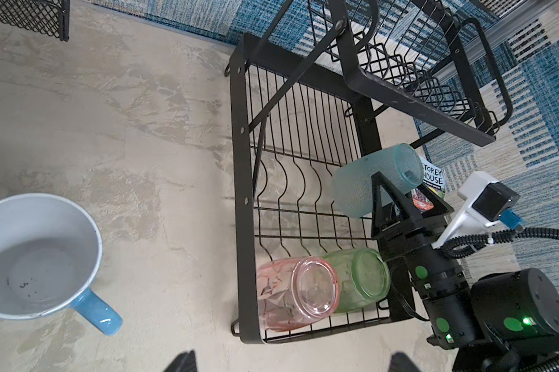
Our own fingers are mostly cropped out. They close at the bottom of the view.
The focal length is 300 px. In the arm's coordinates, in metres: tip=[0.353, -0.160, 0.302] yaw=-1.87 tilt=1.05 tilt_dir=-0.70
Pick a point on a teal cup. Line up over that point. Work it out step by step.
Teal cup: pixel (362, 180)
Where the gripper would land: (140, 361)
Offset right in the image ≈ 0.230 m
Offset up in the image ≈ 0.215 m
Image right, in the arm's axes = (cos(yaw), sin(yaw)) = (cos(-1.87), sin(-1.87)) = (-0.295, -0.956)
Image up, in the arm's axes = (-sin(yaw), cos(yaw)) = (0.956, -0.295)
Move = offset right × image right + offset up × image up = 0.230 × (-0.295, -0.956) + 0.215 × (0.956, -0.295) = (0.138, -0.283) m
Goal = tip + move = (0.353, -0.160) + (0.138, -0.283) = (0.491, -0.443) m
Distance to move = √(0.138² + (-0.283)²) = 0.315 m
Lined up already (within 0.02 m)? 0.315 ≥ 0.02, so no
